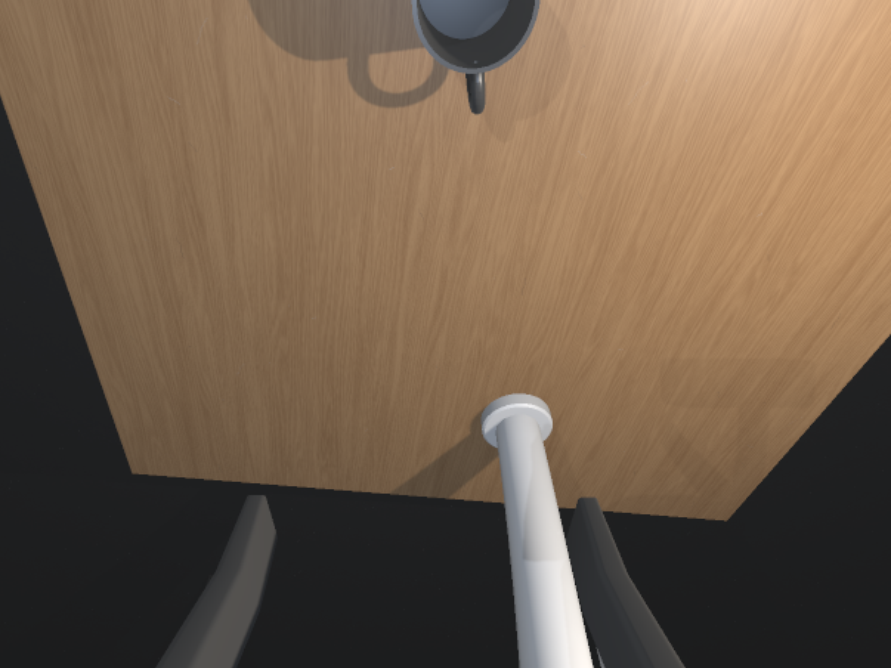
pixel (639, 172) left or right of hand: right
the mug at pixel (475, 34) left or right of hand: right
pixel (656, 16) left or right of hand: right
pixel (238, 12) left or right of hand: left
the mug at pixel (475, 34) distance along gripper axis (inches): 15.5
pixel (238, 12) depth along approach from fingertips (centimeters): 39.7
